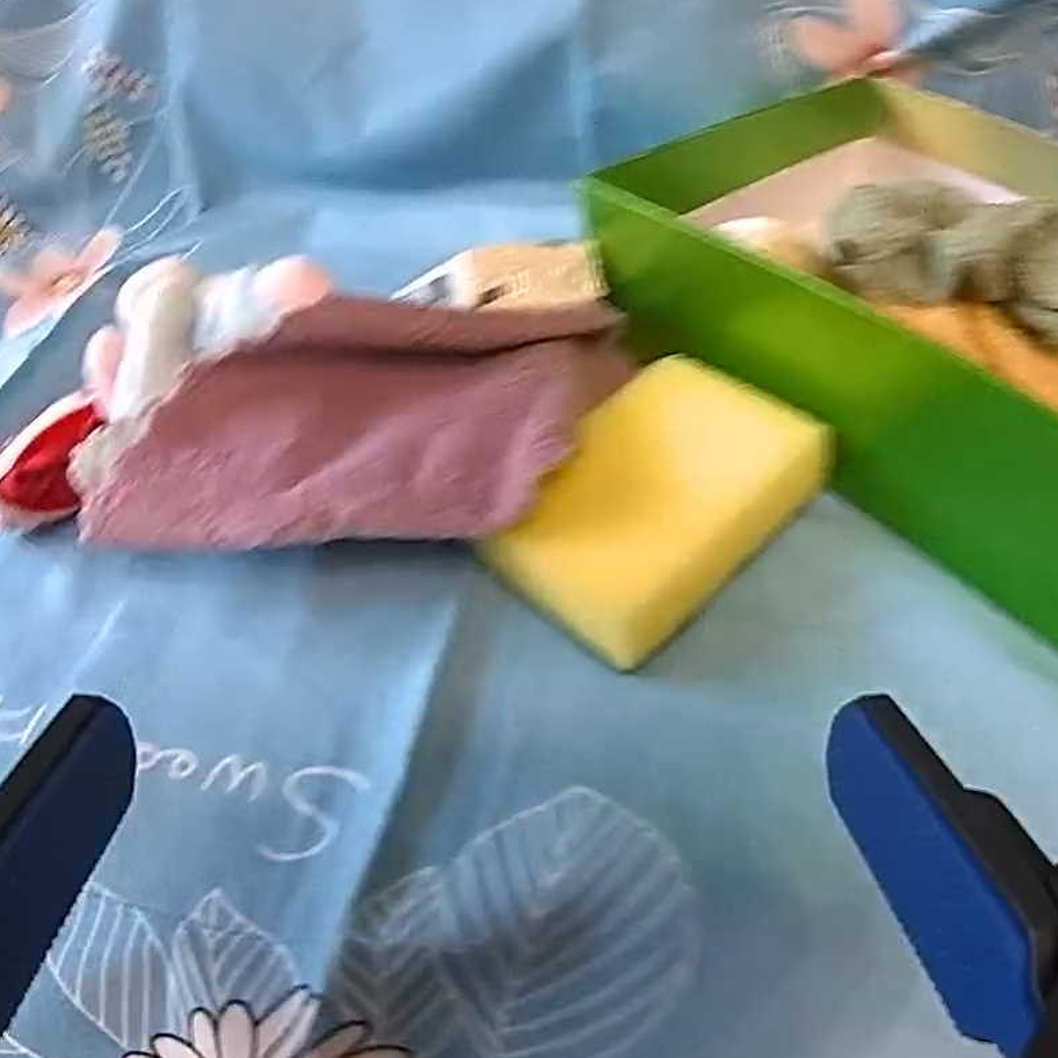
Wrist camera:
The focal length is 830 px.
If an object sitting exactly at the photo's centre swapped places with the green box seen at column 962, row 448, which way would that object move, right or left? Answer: right
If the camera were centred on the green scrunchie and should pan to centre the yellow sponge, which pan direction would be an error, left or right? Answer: right
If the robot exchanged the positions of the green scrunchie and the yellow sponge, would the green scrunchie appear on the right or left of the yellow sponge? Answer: left
